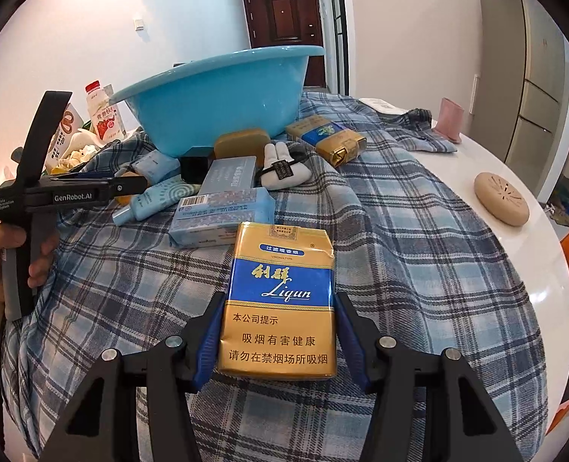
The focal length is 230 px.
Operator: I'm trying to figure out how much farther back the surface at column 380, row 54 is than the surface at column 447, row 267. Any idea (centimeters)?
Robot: 90.9 cm
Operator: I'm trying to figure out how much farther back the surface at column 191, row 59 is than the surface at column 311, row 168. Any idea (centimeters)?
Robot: 121.4 cm
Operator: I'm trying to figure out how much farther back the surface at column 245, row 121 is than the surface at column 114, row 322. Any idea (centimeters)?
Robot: 10.2 cm
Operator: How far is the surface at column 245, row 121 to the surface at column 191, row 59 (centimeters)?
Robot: 192.6 cm
